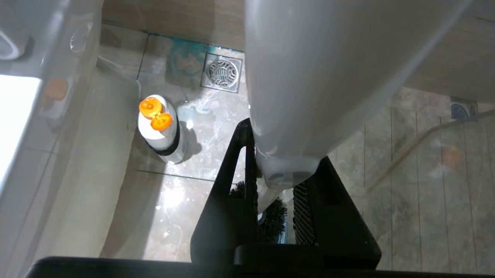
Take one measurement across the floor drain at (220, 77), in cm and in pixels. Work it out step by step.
Physical size: about 9.9 cm
Edge pixels: (218, 90), (225, 56)
Apparent size = sqrt((225 - 218)^2 + (90 - 56)^2) = 35 px
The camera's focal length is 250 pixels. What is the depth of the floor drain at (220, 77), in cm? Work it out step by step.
Distance from the camera = focal length * physical size / apparent size = 250 * 9.9 / 35 = 70.7 cm
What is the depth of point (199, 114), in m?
0.637
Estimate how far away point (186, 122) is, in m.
0.628
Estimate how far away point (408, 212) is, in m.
0.651
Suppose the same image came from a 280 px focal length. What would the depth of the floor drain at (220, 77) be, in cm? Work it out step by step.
Distance from the camera = focal length * physical size / apparent size = 280 * 9.9 / 35 = 79.2 cm
